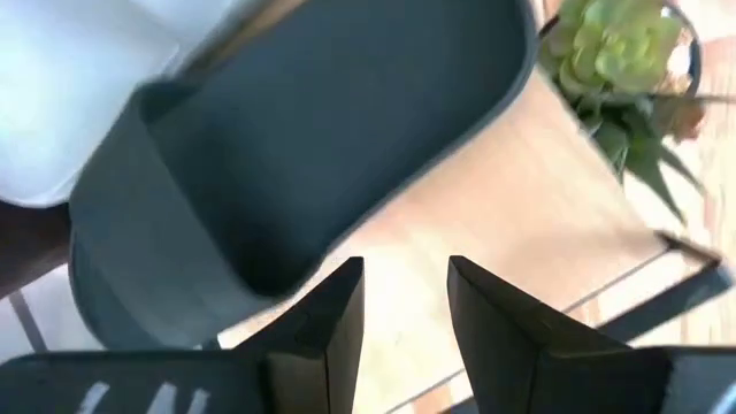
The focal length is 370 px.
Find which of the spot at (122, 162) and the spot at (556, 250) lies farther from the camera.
The spot at (556, 250).
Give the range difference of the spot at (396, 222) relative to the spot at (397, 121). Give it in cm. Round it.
Roughly 6cm.
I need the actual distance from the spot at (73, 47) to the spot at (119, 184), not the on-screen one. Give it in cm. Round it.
Roughly 7cm.
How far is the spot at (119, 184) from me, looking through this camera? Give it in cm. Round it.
Roughly 15cm.
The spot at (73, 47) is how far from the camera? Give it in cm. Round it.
Roughly 16cm.
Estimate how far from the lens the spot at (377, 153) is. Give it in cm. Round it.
Roughly 15cm.
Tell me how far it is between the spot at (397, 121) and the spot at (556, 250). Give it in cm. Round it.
Roughly 12cm.
